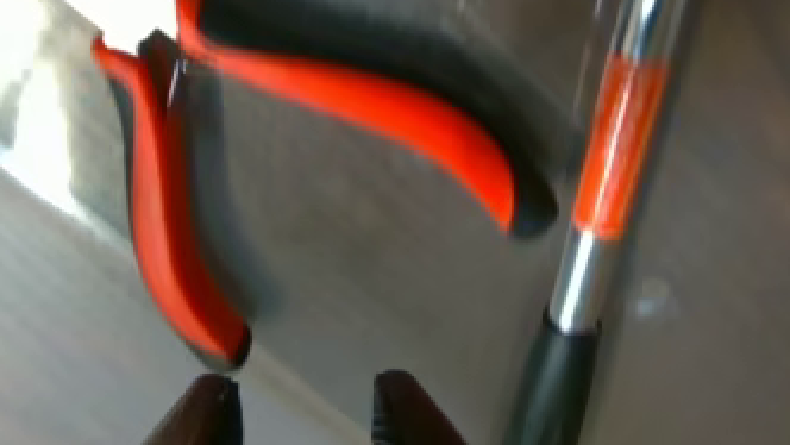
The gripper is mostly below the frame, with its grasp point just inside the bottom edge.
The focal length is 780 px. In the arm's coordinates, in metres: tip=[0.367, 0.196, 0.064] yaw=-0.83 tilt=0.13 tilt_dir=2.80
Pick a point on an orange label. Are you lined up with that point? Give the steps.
Orange label: at (629, 96)
Spot straight below the gripper: (335, 148)
Gap right in the image ≈ 0.053 m
Gap up in the image ≈ 0.019 m
Image right, in the arm's axes = (cos(yaw), sin(yaw)) = (cos(-0.83), sin(-0.83)) = (0.675, -0.738)
Image up, in the arm's axes = (-sin(yaw), cos(yaw)) = (0.738, 0.675)
Move = gap right * image right + gap up * image up = 0.053 * (0.675, -0.738) + 0.019 * (0.738, 0.675) = (0.050, -0.026) m
New position = tip + move = (0.367, 0.196) + (0.050, -0.026) = (0.417, 0.170) m
Distance to move = sqrt(0.050^2 + (-0.026)^2) = 0.056 m
Lined up (within 0.02 m)? 0.056 >= 0.02, so no
